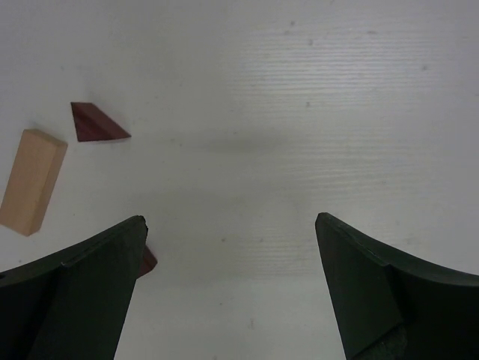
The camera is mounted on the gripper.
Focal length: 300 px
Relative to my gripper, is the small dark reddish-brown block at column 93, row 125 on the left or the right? left
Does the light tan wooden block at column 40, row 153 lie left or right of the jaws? left
